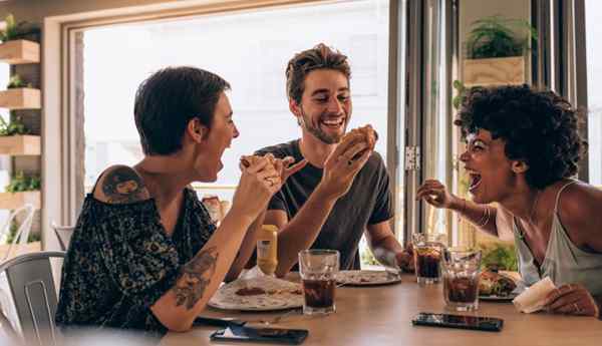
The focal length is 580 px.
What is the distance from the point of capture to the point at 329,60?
2.30m

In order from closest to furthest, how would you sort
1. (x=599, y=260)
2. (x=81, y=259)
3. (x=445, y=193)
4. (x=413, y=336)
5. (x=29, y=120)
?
(x=413, y=336) → (x=81, y=259) → (x=599, y=260) → (x=445, y=193) → (x=29, y=120)

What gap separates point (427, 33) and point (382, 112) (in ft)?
3.00

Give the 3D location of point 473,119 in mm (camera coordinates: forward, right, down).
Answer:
(1957, 577, -178)

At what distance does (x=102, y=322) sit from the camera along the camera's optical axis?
52.2 inches

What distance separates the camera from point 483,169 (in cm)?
187

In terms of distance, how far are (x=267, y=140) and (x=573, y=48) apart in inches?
106

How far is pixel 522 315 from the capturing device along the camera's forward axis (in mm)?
1294

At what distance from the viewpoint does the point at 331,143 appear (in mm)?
2336

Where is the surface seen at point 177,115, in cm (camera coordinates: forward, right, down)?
(147, -31, -14)

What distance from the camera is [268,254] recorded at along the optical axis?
167 cm

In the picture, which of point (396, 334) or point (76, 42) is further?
point (76, 42)

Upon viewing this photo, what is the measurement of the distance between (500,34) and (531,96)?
1512mm

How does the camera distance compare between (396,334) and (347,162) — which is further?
(347,162)

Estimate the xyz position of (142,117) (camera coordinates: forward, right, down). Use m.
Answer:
(1.49, -0.40, -0.14)

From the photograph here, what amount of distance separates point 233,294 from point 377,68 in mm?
3383

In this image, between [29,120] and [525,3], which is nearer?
[525,3]

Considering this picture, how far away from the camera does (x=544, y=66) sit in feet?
10.4

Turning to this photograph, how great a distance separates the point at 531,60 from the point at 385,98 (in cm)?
90

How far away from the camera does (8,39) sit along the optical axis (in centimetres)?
488

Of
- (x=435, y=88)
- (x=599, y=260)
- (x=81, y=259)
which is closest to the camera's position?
(x=81, y=259)

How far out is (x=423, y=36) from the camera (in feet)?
10.4

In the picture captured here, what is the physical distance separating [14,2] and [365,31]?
3.06 m
